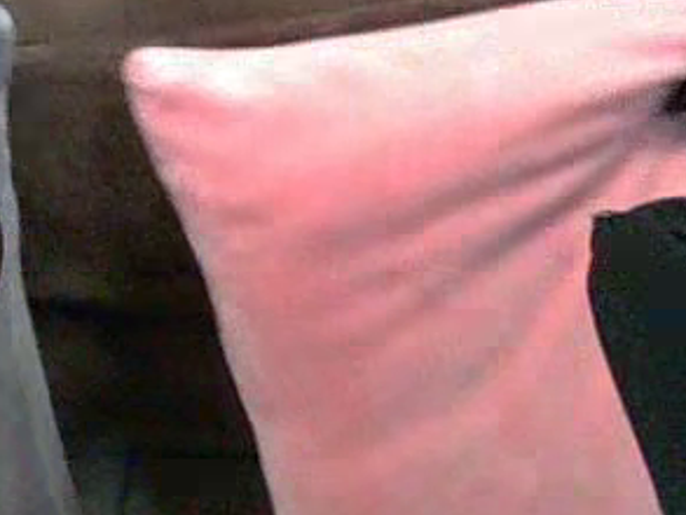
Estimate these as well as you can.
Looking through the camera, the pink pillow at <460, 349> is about 0.29 m away.
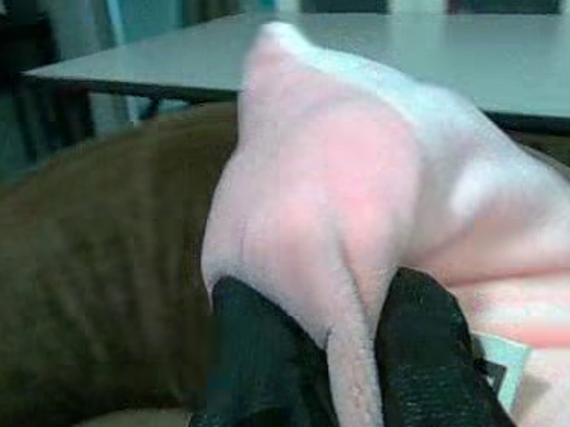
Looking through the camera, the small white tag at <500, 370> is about 0.09 m away.
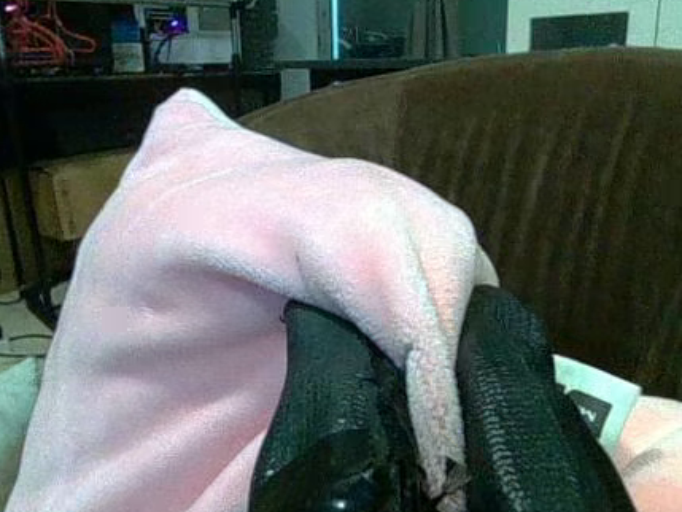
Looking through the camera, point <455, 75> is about 0.80 m away.
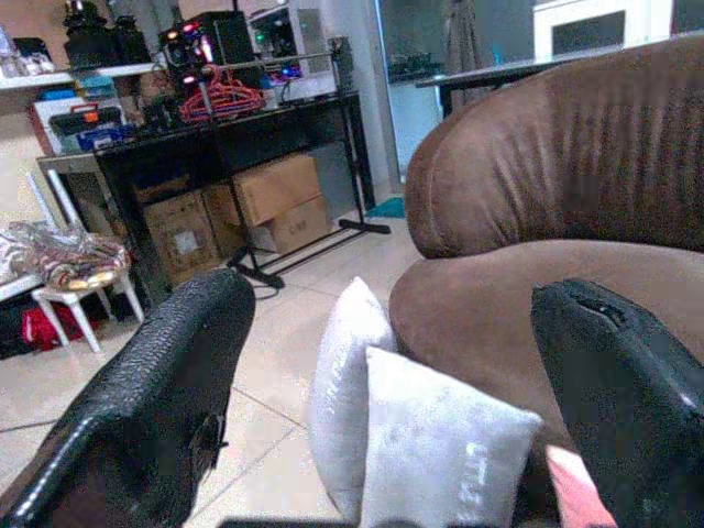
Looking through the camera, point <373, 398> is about 0.66 m away.
